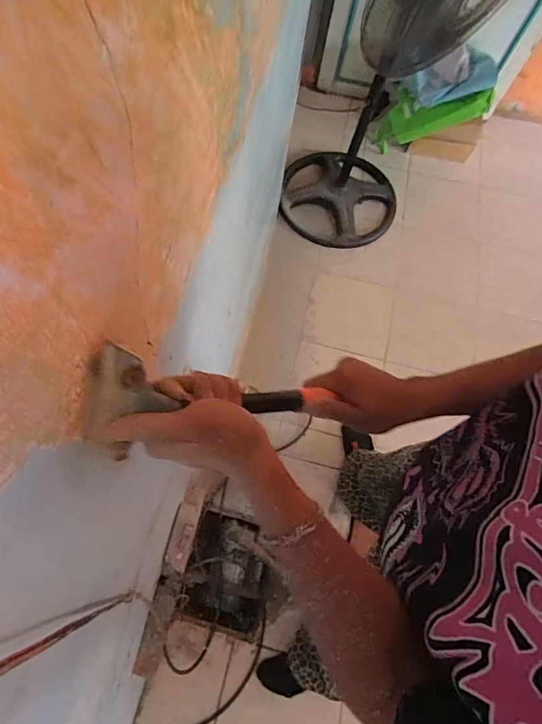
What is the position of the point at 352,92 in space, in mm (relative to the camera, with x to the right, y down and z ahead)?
(411, -1404, 2203)

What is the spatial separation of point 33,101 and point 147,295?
0.670ft

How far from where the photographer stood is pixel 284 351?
1561 mm

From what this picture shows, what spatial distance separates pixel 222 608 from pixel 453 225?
1.73 metres

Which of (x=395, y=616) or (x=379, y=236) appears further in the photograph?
(x=379, y=236)

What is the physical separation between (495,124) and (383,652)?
2.39 m

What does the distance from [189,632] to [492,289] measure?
1.67 metres

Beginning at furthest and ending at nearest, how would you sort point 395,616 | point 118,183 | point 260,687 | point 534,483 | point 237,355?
point 237,355, point 260,687, point 395,616, point 534,483, point 118,183

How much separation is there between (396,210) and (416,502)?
1.67 meters

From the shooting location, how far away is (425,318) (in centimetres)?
176.1

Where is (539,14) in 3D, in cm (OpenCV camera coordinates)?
(100.9, -132.5, 166.0)

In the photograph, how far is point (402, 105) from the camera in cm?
175.9

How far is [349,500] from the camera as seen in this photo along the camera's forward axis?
128.3 centimetres

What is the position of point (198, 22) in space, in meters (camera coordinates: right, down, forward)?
(-0.052, -0.242, 0.291)

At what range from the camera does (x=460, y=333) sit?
174.6 centimetres

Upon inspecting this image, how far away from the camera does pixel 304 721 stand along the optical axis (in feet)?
3.87

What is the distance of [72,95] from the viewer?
0.16 meters

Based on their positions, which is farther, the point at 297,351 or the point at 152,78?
the point at 297,351

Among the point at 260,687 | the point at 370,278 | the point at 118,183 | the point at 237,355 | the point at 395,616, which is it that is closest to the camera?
the point at 118,183

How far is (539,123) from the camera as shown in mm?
2118

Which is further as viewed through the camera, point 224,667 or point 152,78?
point 224,667

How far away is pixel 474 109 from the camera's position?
1736 millimetres

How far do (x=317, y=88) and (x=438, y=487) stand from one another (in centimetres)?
229.5
